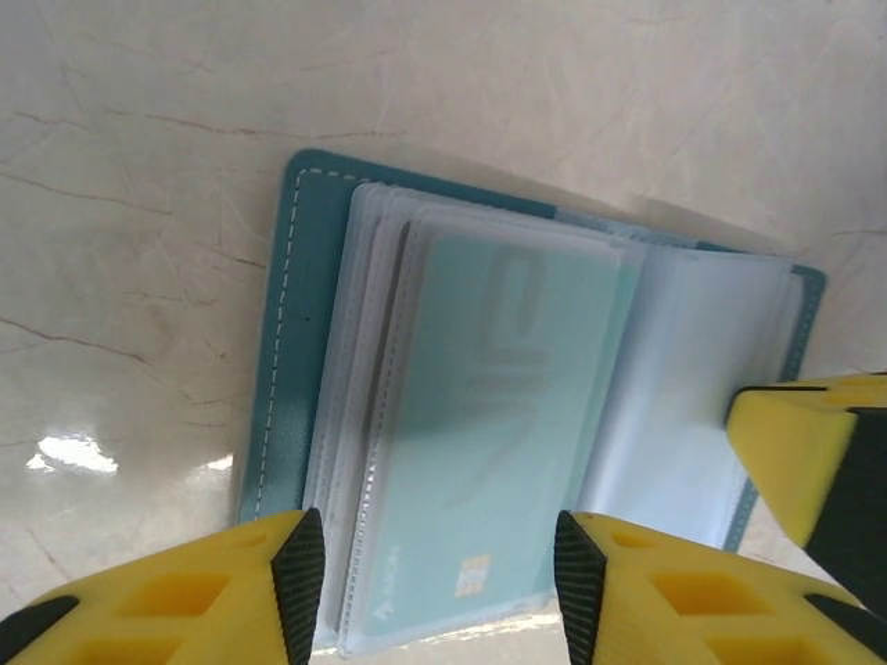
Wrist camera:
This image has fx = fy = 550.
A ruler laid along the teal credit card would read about 3.6 inches.
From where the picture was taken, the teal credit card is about 4.7 inches away.
